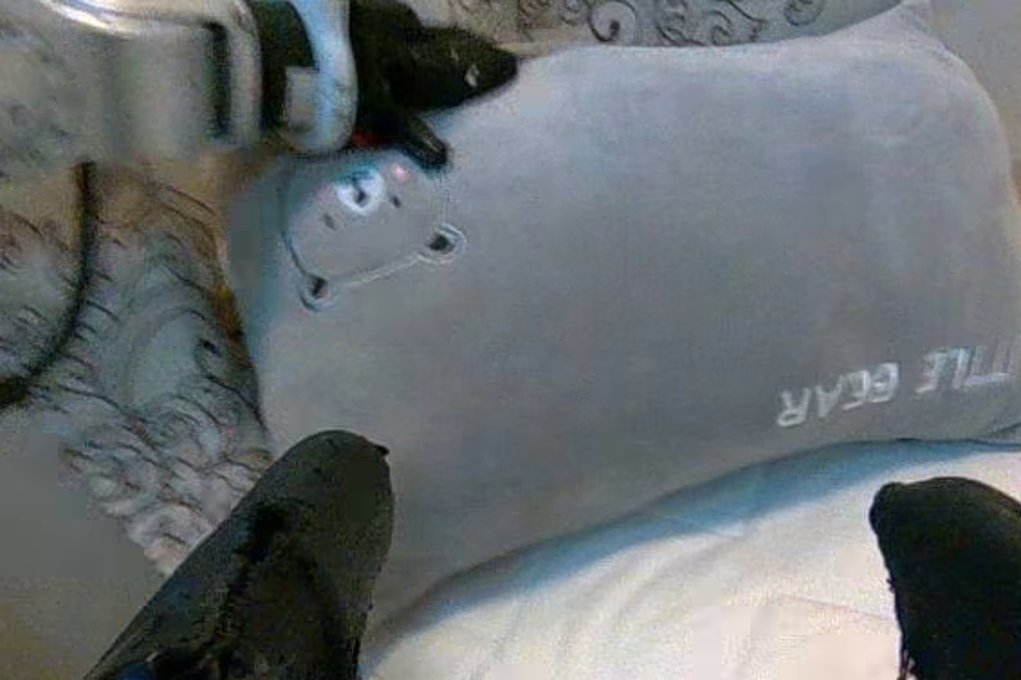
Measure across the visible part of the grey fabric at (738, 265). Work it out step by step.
True size ~ 36.5 cm
Opposite edges: (260, 385), (1014, 197)
Size in pixels = sqrt((1014 - 260)**2 + (385 - 197)**2) = 777 px
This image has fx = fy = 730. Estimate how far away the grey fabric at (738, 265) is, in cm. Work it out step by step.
Distance from the camera = focal length * true size / size in pixels = 730 * 36.5 / 777 = 34.3 cm
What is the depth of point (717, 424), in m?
0.338
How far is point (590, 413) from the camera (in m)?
0.321
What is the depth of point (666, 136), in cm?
31.6
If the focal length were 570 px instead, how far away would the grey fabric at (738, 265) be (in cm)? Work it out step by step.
Distance from the camera = focal length * true size / size in pixels = 570 * 36.5 / 777 = 26.8 cm
